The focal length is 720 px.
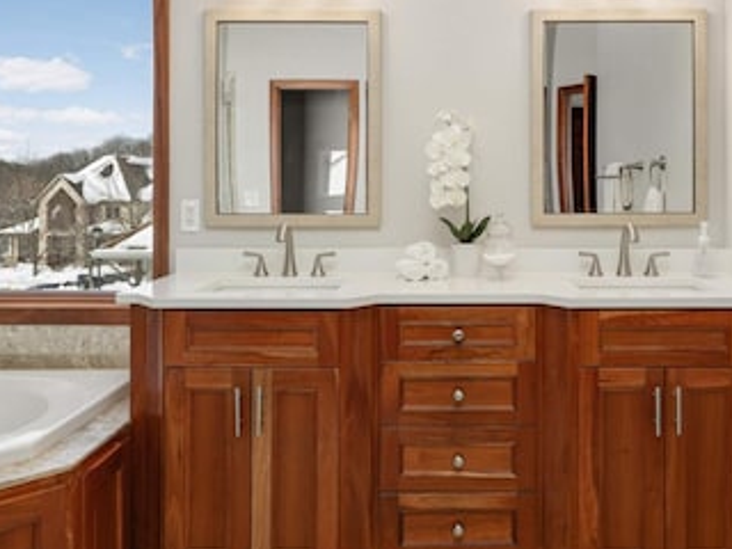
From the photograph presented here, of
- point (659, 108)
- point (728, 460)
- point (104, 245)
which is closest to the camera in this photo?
point (728, 460)

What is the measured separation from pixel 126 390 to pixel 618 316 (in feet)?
5.29

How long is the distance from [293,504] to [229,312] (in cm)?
60

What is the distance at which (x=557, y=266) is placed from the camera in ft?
8.66

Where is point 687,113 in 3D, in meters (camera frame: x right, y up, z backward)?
(1.20, 0.60, -2.51)

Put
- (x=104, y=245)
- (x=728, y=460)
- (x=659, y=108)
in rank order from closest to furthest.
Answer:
(x=728, y=460) < (x=659, y=108) < (x=104, y=245)

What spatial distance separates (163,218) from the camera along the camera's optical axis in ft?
9.03

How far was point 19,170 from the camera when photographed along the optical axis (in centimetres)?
297

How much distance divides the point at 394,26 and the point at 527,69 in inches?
20.5

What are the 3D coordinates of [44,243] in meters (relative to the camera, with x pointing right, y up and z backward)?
(-1.24, 0.14, -3.00)

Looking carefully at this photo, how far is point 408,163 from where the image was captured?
2.65 m

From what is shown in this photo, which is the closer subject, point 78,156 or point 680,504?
point 680,504

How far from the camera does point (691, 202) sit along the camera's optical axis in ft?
8.33

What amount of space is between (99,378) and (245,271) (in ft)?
1.95

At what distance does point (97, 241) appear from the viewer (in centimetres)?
297

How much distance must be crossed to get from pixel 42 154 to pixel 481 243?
1756 millimetres

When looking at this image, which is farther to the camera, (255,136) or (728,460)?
(255,136)

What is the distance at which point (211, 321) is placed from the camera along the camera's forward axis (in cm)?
223

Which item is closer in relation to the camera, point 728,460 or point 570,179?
point 728,460

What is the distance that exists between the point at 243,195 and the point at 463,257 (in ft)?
2.78

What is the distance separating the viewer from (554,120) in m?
2.56

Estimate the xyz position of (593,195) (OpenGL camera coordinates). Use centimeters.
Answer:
(85, 29, -258)

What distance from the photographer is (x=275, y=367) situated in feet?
7.30
